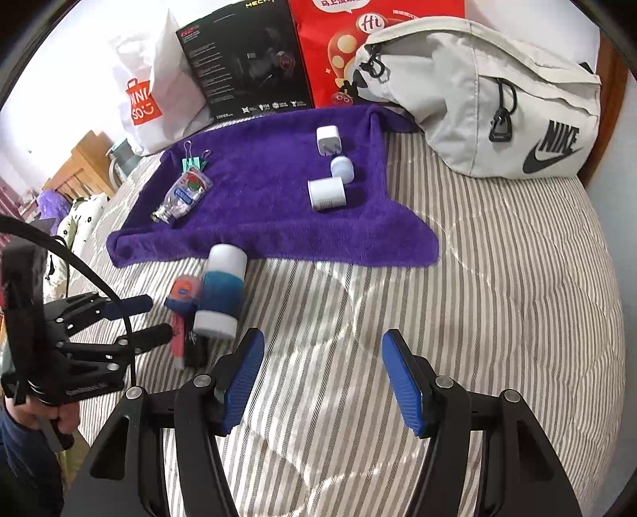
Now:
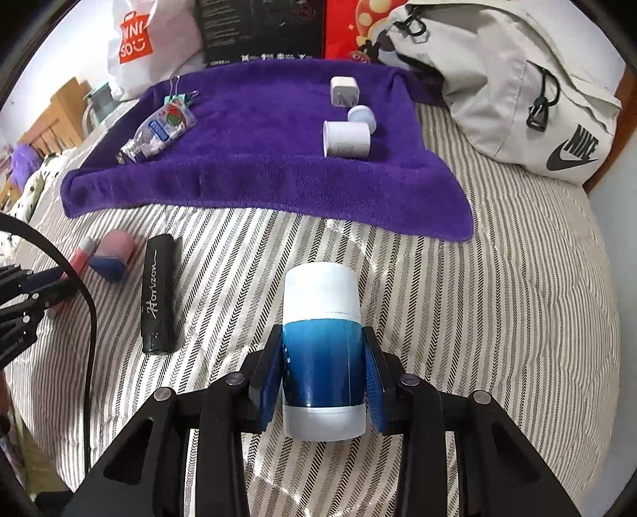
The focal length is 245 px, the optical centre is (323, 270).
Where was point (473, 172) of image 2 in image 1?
[447, 195]
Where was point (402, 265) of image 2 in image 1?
[373, 293]
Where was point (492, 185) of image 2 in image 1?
[465, 205]
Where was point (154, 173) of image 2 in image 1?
[187, 238]
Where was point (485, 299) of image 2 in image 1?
[448, 312]
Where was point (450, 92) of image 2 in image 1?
[421, 121]
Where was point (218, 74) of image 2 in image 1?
[224, 134]
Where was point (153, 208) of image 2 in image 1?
[190, 261]
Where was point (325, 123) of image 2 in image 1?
[308, 183]
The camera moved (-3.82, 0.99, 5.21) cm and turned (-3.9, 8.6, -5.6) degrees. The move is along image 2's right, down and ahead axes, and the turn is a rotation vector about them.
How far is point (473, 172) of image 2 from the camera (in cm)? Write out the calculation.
Same point in image 1: (447, 195)
Lens distortion: too large to triangulate
Depth by eye ~ 18.5 cm
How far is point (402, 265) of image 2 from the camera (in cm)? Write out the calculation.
Same point in image 1: (373, 293)
Lens distortion: small
Corrected for the turn = (373, 293) rotated by (3.9, -8.6, 5.6) degrees = (334, 279)
Disparity in x = 334 - 402 = -68 px
Pixels from centre = 334 - 323 = 11 px
Depth = (focal length * move right - pixels from centre * move ahead) / disparity = (245 * (-3.82) - 11 * 5.21) / (-68) = (-935.9 - 57.31) / (-68) = -993.21 / (-68) = 14.6 cm
